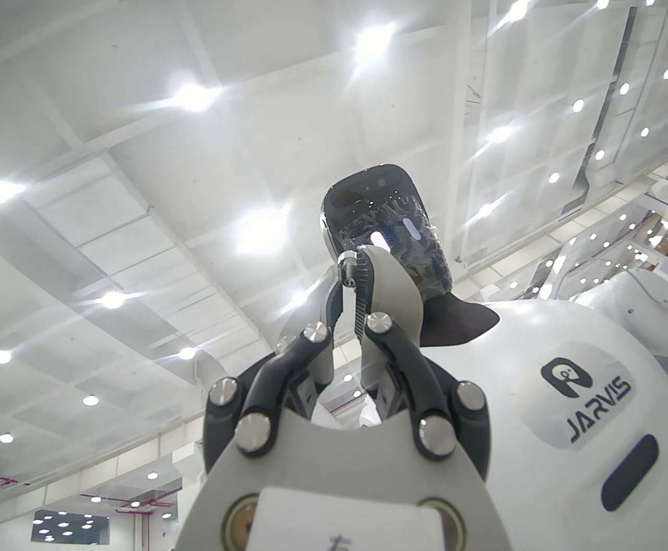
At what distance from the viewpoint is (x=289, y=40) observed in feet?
6.21

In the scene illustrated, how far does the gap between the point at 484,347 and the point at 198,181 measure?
266.5cm

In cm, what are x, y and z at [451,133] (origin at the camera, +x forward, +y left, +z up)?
(276.9, -122.8, 145.9)

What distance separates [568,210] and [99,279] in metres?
6.87

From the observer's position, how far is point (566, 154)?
361.1cm

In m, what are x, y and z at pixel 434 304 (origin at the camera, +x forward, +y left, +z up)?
(0.338, -0.126, -0.055)

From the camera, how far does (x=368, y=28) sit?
2.00 m

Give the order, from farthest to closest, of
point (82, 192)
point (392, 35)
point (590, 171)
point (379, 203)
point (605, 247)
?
point (605, 247)
point (590, 171)
point (392, 35)
point (82, 192)
point (379, 203)

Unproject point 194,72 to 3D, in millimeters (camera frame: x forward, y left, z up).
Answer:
(1806, 1136, 1478)

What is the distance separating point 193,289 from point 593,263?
6.48 meters

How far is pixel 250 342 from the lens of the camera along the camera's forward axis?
3522 millimetres

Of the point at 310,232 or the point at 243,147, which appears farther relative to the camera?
the point at 310,232

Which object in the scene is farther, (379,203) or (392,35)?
(392,35)

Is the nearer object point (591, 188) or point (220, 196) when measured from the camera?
point (220, 196)

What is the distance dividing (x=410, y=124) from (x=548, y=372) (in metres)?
2.96

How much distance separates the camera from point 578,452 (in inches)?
6.26

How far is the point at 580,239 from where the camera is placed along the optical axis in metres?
4.13

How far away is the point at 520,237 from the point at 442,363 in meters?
5.11

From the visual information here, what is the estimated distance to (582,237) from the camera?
4104 mm

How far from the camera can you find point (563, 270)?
4367 mm

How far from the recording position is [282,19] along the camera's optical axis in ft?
5.90

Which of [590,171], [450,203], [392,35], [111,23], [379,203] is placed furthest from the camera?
[590,171]

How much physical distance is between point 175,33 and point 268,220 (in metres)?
1.66
